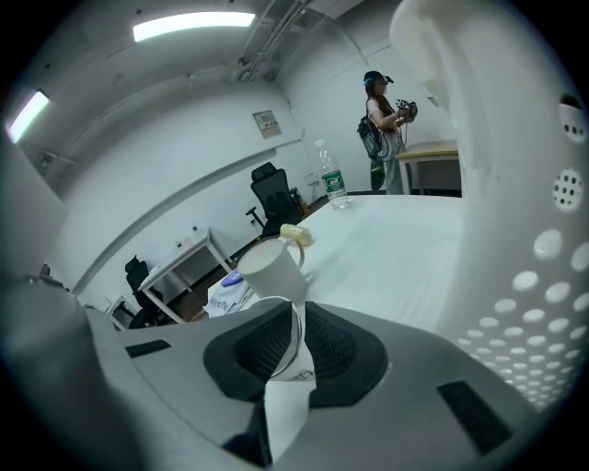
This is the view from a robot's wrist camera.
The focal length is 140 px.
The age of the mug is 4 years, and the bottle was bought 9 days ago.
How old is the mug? 4 years
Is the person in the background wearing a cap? Yes, a dark cap.
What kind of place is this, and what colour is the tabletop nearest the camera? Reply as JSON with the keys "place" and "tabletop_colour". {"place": "indoor room like an office or workshop", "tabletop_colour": "white"}
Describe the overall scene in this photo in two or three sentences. A wide, round fisheye view shows a white-walled room with a white table, on which a mug, a bottle and a few small items stand close to a gripper. Behind it are dark office chairs, other tables and a person in a cap standing near the wall. Bright strip lights shine from the ceiling.
What's the depth of pixel column 365, row 268 in this frame? [centimeters] Digits only. 21.7
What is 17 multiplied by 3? 51
Camera distance of the cup at column 271, row 269? [centimeters] Digits only. 17.6
